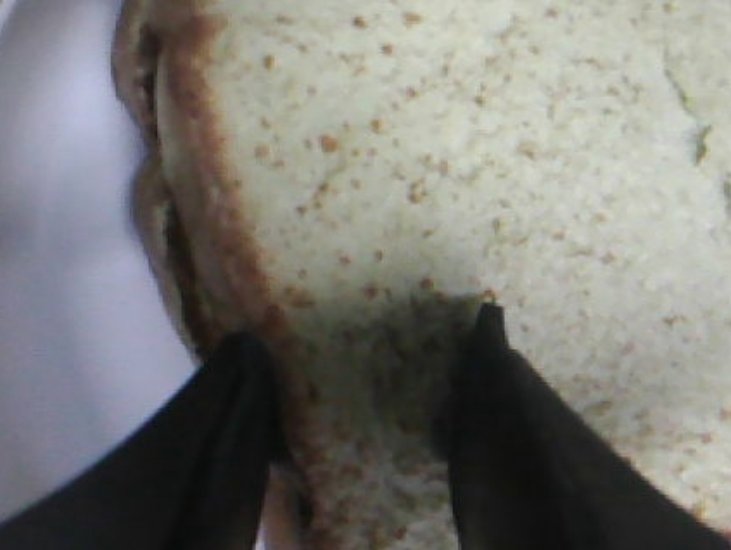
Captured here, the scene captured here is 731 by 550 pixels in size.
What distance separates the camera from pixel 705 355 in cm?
14.3

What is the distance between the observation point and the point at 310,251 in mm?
115

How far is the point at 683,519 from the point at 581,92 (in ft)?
0.24

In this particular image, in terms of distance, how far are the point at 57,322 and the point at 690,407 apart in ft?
0.34

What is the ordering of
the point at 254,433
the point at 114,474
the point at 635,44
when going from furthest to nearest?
the point at 635,44, the point at 254,433, the point at 114,474

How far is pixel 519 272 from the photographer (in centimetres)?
12.8

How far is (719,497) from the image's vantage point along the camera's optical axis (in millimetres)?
147

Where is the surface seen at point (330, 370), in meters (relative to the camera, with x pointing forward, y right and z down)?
(0.118, -0.005, 0.013)

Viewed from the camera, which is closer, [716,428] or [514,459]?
[514,459]

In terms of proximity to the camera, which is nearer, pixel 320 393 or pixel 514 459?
pixel 514 459

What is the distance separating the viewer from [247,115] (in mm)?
110

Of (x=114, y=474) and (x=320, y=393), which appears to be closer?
(x=114, y=474)

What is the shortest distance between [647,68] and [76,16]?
9.0 centimetres

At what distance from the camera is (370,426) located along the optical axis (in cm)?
12.1

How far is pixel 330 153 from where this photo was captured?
0.12 metres

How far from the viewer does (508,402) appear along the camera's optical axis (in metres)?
0.10

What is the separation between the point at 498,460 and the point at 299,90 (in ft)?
0.18

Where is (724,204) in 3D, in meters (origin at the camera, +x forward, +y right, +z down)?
(0.143, 0.061, -0.012)

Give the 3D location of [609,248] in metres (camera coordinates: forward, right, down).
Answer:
(0.134, 0.039, -0.004)

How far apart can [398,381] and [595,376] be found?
34 mm

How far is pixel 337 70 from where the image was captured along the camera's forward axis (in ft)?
0.38

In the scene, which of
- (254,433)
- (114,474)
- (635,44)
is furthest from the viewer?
(635,44)

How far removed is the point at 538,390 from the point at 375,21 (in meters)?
0.05
